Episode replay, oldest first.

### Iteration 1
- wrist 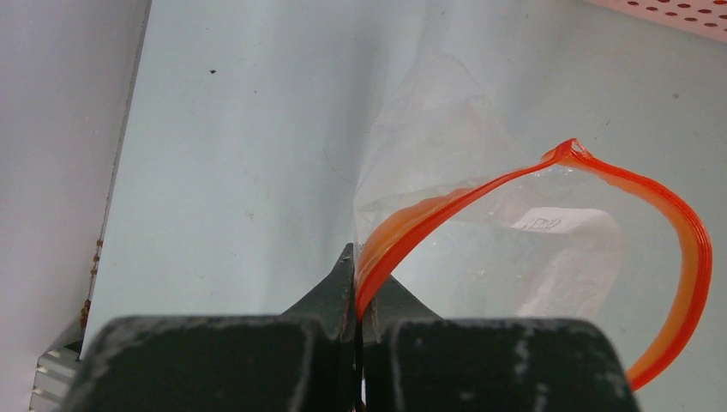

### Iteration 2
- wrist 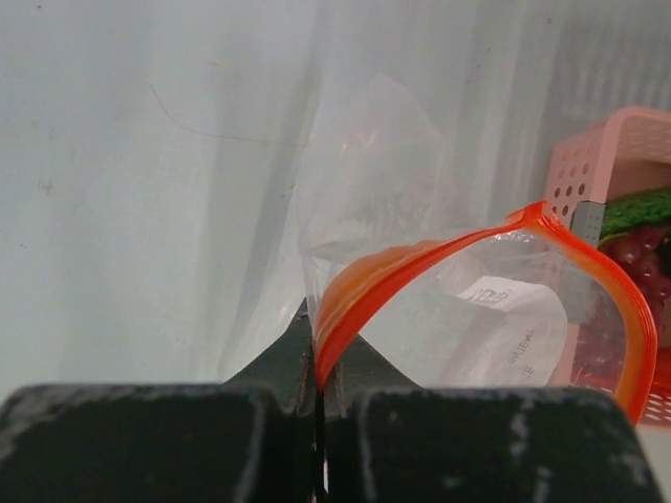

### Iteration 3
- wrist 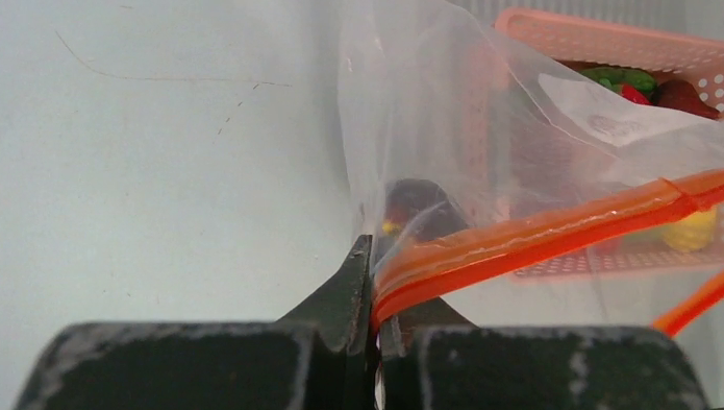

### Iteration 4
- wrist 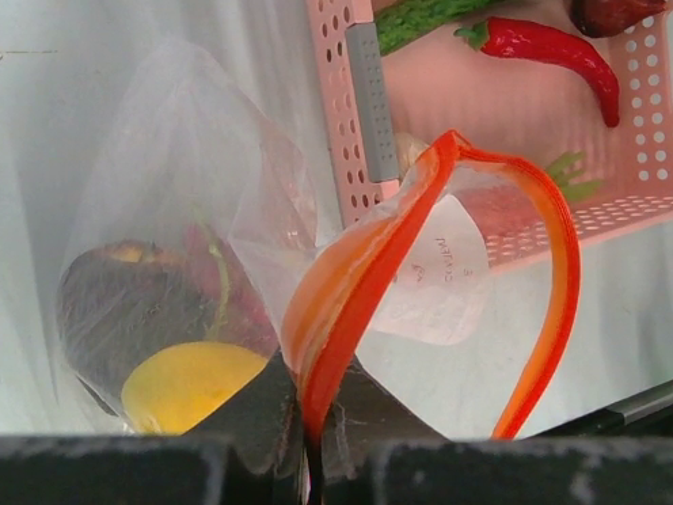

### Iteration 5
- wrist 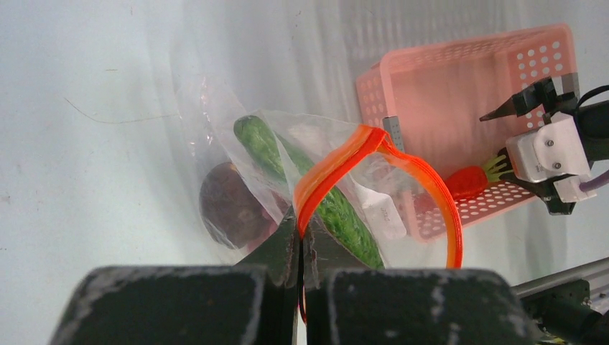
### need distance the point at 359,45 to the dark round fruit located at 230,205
0.256 m.

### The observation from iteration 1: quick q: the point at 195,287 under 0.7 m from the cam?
Yes.

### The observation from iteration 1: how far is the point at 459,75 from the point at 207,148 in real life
0.272 m.

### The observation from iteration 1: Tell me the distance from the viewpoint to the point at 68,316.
0.474 m.

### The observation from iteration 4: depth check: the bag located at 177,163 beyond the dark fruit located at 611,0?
No.

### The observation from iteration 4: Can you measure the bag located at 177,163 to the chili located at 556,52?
0.285 m.

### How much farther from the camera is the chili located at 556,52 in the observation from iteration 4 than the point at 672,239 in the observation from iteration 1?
0.095 m.

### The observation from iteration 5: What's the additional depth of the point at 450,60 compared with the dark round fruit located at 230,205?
0.117 m.

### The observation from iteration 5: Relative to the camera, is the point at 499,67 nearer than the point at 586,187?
No.

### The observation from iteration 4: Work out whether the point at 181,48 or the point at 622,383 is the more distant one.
The point at 622,383.

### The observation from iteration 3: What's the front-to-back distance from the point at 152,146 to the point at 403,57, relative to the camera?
0.054 m.

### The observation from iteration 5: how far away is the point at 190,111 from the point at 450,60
0.354 m.

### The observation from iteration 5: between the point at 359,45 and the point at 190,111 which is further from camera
The point at 359,45.

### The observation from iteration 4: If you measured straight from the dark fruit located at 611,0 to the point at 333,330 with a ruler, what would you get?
0.438 m.

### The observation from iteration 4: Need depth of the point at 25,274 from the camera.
0.303 m.

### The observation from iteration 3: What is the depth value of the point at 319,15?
0.371 m.

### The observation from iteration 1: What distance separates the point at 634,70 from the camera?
0.322 m.

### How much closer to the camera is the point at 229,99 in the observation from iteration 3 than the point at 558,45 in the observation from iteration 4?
0.076 m.

